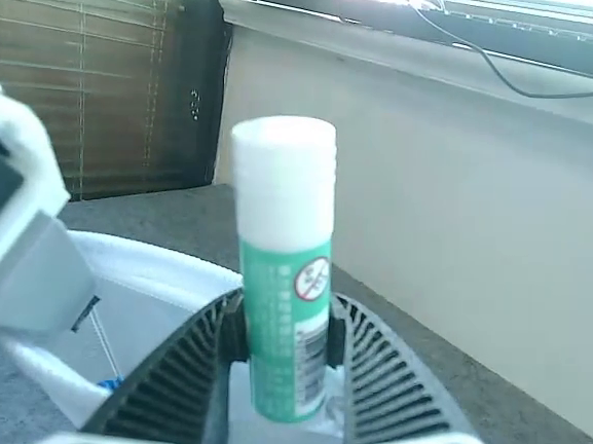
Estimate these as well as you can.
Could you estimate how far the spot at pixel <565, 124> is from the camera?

The spot at pixel <565, 124> appears at a camera distance of 43.6cm.

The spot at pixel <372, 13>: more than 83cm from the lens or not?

No.

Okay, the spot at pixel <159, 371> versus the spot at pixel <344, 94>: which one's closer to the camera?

Out of the spot at pixel <159, 371> and the spot at pixel <344, 94>, closest to the camera is the spot at pixel <159, 371>.

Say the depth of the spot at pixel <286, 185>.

Along the camera's viewing axis, the spot at pixel <286, 185> is 9.8cm out.

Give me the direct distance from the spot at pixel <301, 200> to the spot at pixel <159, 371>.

The spot at pixel <301, 200> and the spot at pixel <159, 371> are 4.5cm apart.

